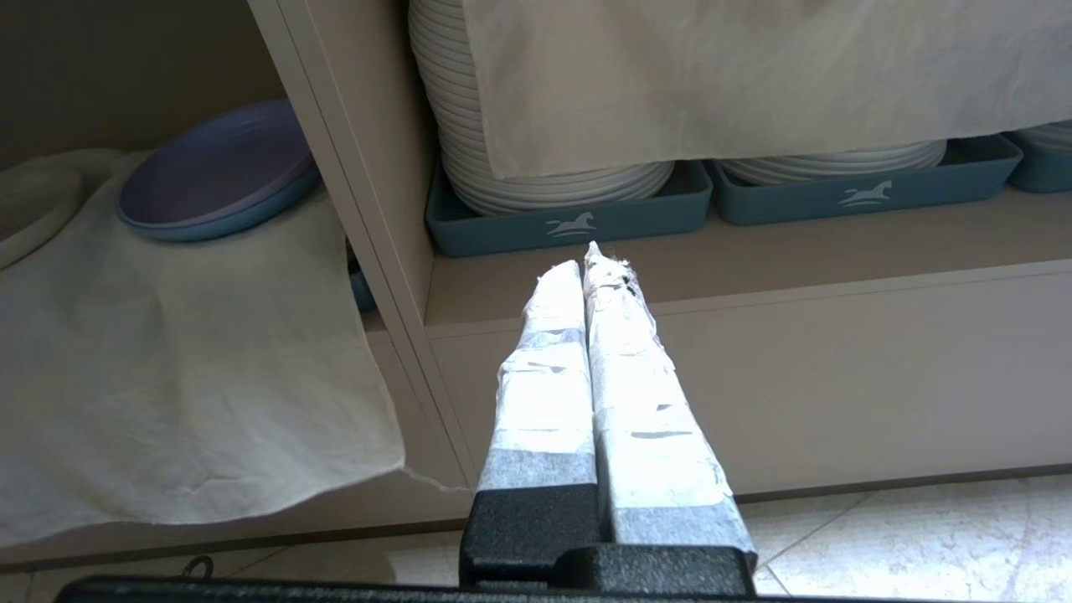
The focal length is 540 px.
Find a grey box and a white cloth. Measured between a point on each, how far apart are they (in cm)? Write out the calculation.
Grey box: at (961, 181), depth ≈ 46.4 cm
White cloth: at (198, 411), depth ≈ 44.7 cm
Difference across the image ≈ 68.5 cm
Depth difference = 46.4 - 44.7 = 1.7 cm
Distance = √(difference across the image² + depth difference²) = √(68.5² + 1.7²) = 68.5 cm
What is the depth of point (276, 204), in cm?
43.2
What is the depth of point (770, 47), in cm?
36.7
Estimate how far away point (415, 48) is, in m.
0.430
